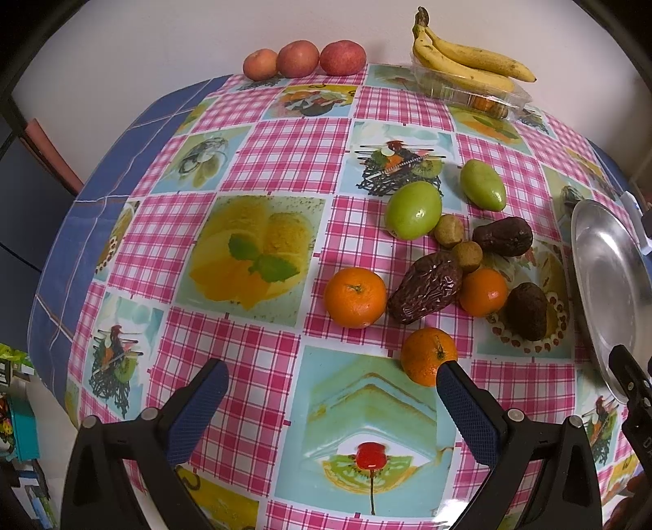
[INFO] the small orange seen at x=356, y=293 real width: 3.8 centimetres
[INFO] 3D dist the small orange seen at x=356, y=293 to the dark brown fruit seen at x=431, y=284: 4.8 centimetres
